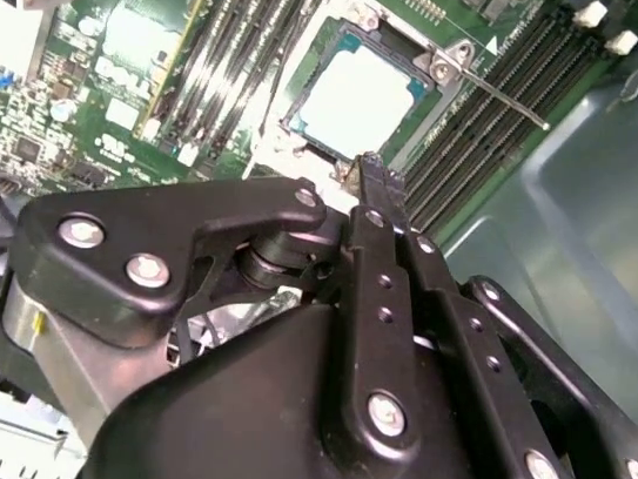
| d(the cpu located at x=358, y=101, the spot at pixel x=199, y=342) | 0.21 meters. |
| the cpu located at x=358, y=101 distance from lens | 0.21 meters. |
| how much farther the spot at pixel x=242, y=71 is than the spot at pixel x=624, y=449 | 0.13 meters. |
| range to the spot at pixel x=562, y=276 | 0.19 meters. |
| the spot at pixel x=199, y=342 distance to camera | 0.33 meters. |
